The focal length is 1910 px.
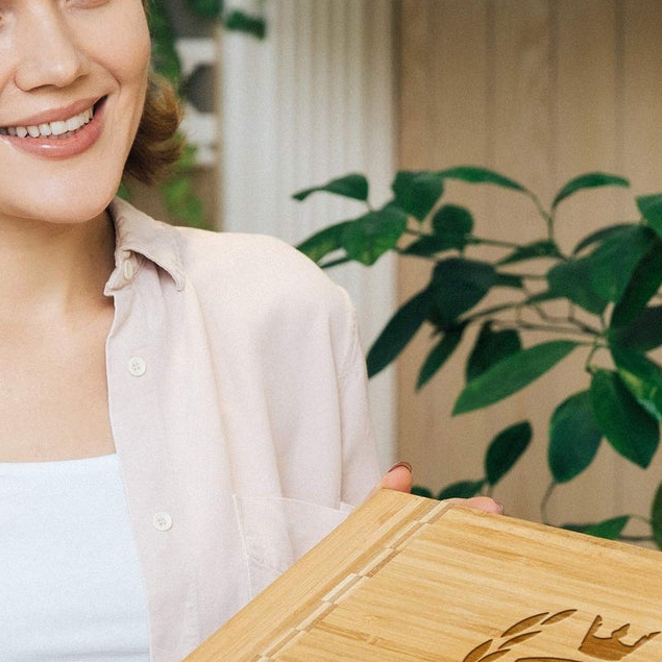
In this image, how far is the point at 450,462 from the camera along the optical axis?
2594 mm

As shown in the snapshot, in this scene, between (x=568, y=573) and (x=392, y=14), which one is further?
(x=392, y=14)

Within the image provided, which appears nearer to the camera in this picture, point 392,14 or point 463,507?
point 463,507

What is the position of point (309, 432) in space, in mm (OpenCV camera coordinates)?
(-17, 78, 1474)

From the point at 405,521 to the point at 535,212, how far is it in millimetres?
1346

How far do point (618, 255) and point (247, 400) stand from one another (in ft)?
1.44

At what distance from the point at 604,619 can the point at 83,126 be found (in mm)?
530

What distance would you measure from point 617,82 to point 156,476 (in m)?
1.16

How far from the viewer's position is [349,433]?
1.50 metres

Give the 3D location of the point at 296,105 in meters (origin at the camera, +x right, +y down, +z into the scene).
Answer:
(-0.04, -0.29, 2.50)

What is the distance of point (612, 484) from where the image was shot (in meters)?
2.33

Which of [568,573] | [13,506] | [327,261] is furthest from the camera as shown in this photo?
[327,261]

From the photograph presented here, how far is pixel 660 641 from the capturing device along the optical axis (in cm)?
101

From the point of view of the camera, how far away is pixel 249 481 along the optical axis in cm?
139

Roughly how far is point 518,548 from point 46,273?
0.46 metres

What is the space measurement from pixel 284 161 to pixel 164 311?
43.1 inches

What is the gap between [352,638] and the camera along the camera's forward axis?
108 cm

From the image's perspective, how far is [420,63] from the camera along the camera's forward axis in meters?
2.57

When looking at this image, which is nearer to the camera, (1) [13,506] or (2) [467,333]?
(1) [13,506]

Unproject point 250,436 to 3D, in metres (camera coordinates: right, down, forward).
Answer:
(-0.06, 0.08, 1.41)

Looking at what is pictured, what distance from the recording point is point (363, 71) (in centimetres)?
254

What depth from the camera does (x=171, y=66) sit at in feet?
8.05

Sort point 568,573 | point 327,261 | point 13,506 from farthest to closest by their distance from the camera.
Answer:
1. point 327,261
2. point 13,506
3. point 568,573
